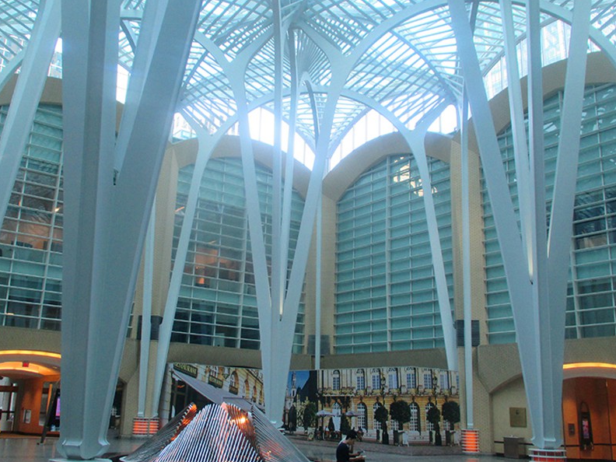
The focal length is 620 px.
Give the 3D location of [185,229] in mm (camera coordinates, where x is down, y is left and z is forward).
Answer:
(-106, 6739, 33935)

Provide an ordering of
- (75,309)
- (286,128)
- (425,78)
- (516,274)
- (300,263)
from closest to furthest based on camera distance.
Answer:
(75,309) < (516,274) < (300,263) < (425,78) < (286,128)

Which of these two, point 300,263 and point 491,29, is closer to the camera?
point 300,263

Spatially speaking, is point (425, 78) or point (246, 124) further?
point (425, 78)

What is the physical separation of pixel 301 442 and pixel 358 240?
17984mm

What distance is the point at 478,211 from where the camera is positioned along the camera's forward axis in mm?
36404

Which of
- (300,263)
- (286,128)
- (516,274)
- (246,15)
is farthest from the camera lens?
(286,128)

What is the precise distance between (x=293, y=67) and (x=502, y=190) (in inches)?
546

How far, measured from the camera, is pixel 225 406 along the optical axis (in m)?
14.0

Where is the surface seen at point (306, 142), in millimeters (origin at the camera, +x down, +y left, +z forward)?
(-6759, 95, 47489)

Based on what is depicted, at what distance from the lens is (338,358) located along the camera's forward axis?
45.4 m

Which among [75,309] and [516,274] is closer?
[75,309]

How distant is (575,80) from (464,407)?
2231 cm

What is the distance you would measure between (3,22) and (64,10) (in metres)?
29.9

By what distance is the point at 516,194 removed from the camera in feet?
117

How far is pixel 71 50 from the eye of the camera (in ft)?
25.8

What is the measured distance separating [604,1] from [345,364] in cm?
2769

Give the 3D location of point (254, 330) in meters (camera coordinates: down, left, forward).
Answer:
(7.11, 3.82, 44.29)

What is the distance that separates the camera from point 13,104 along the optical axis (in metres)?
16.5

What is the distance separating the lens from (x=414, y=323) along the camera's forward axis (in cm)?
4143

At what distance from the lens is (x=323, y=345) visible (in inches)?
1832

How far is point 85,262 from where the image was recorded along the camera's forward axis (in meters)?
7.56

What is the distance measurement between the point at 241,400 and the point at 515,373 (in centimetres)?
2059
